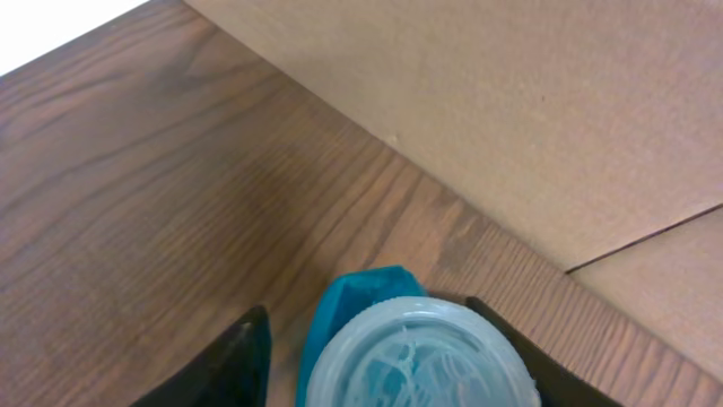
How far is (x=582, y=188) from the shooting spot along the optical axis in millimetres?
188

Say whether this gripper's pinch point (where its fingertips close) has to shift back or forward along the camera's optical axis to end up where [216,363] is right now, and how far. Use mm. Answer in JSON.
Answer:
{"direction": "back", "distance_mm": 27}

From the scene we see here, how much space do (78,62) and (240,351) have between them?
1.070 feet

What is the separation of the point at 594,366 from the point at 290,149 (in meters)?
0.24

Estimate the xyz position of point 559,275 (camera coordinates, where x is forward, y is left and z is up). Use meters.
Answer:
(0.240, -0.133, -0.049)

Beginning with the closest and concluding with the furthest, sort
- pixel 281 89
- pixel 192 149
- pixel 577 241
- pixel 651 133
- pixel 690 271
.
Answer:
pixel 651 133 → pixel 690 271 → pixel 577 241 → pixel 192 149 → pixel 281 89

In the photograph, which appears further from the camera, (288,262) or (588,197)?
(288,262)

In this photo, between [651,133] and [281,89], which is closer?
[651,133]

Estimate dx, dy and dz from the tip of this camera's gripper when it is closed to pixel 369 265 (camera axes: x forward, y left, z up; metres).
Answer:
(0.138, -0.008, -0.005)

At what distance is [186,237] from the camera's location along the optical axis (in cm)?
23.1

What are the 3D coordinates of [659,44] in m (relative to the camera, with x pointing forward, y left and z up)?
(0.126, -0.105, 0.054)

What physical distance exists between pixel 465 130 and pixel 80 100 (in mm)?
280

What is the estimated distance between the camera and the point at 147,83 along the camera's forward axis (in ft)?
0.94

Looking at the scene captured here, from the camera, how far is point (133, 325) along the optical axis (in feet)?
0.67

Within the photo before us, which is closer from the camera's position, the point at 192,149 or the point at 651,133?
the point at 651,133

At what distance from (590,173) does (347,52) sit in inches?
6.18

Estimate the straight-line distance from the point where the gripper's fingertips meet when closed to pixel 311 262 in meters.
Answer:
0.14

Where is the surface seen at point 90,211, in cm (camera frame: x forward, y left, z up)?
(23.3, 17.1, -0.7)

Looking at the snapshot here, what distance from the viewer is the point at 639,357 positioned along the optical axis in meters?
0.22

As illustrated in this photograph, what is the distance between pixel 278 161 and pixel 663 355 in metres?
0.28

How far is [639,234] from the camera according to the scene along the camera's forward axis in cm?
18.4

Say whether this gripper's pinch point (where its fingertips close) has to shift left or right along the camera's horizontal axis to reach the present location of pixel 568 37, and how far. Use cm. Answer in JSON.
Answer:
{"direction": "right", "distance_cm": 8.3}

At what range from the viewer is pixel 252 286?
220 mm

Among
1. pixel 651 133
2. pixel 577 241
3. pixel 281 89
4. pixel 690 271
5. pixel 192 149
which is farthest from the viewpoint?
pixel 281 89

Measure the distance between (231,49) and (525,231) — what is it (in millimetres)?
273

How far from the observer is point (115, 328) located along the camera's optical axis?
20.4cm

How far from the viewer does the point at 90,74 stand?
0.28 metres
